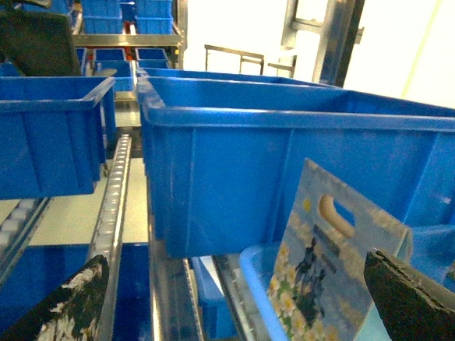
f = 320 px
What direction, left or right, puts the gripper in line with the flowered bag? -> Right.
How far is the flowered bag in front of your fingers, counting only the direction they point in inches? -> ~3.8 inches.
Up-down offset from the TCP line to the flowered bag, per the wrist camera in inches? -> 4.8 inches down.
